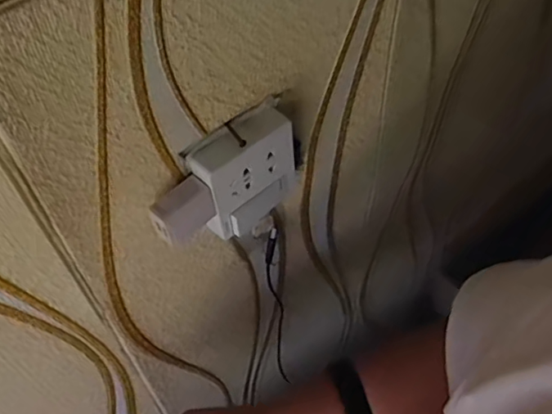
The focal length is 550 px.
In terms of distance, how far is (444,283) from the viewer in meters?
0.974

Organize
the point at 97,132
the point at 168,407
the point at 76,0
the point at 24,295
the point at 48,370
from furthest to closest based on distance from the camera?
the point at 168,407 → the point at 48,370 → the point at 24,295 → the point at 97,132 → the point at 76,0

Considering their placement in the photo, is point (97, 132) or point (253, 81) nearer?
point (97, 132)

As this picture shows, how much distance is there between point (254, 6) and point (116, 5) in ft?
0.365

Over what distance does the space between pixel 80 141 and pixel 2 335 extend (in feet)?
0.568

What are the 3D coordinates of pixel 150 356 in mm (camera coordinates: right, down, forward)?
(-130, 154, 572)

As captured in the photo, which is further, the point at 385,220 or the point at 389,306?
the point at 389,306

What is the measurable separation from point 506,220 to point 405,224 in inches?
19.11

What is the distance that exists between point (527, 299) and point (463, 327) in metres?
0.148

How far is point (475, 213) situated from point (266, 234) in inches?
30.51

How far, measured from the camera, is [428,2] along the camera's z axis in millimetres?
524

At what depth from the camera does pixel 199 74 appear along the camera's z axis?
393 mm

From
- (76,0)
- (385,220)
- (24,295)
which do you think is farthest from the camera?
(385,220)

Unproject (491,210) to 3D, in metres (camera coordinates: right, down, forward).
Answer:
(0.468, 0.008, 1.196)

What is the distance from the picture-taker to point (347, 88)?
0.521m

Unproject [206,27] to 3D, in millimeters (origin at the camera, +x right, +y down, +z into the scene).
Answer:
(-46, -120, 369)

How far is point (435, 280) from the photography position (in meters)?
0.966

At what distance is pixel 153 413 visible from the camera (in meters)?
0.644

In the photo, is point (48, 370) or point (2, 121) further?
point (48, 370)

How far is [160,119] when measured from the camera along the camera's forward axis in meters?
0.395

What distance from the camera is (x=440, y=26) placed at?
0.569 meters

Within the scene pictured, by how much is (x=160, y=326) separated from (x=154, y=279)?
0.258ft

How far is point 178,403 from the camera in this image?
2.237 ft
